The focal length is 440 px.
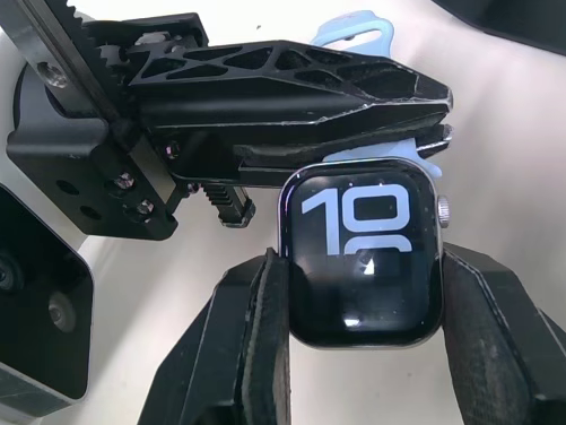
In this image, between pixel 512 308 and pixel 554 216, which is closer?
pixel 512 308

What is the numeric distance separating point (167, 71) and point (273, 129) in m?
0.030

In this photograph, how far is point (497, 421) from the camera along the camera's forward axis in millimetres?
63

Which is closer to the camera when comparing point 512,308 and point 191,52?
point 512,308

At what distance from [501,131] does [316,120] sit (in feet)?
0.256

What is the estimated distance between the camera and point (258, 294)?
79mm

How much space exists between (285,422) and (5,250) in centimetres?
6.8

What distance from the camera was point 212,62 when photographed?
104 mm

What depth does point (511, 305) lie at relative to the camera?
0.067 metres

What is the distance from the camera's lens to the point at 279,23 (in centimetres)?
24.3

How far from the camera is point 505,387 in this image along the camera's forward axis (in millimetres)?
60

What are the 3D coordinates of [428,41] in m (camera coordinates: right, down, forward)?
(0.058, -0.068, 0.173)

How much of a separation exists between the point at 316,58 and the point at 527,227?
80mm

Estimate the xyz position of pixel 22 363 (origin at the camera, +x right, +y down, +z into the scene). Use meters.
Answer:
(-0.052, 0.030, 0.090)

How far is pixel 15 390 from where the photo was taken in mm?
89

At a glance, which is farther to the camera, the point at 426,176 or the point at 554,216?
the point at 554,216

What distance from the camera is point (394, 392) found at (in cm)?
13.1
